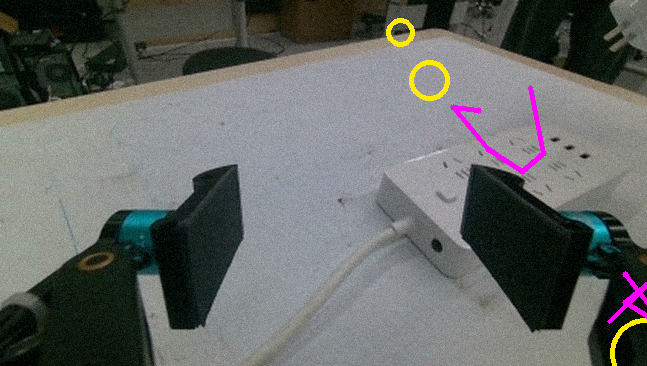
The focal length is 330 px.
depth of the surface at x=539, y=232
7.4 centimeters.
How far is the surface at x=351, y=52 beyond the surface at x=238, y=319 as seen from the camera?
37.1 centimeters.
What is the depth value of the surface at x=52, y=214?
22.5 centimeters.
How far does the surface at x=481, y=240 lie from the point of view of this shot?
9.7 centimeters.
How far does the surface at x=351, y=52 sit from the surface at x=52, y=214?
46.6 centimeters.
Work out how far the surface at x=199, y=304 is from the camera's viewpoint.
7.4 centimeters.
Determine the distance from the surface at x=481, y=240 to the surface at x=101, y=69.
228.9 centimeters.
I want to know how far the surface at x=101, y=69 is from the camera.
186.1 centimeters.
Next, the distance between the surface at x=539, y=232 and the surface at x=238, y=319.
15.5 centimeters.
